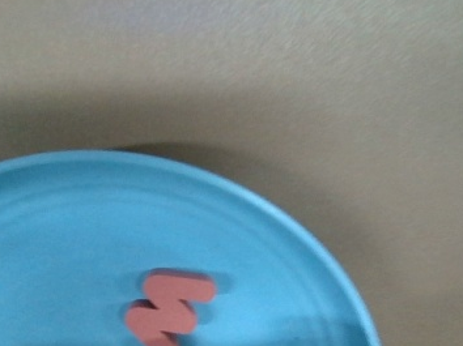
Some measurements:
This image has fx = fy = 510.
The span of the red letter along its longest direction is 0.031 meters.
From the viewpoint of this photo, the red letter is 0.177 meters away.
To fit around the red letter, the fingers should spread 0.022 meters.
